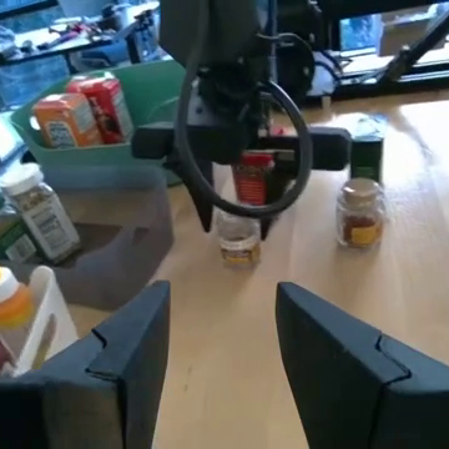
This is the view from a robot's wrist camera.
Prompt: How big is the jar @ <359, 205> along its longest side? I need it in centimeters. Roughly is fine.
Response: 6 centimeters

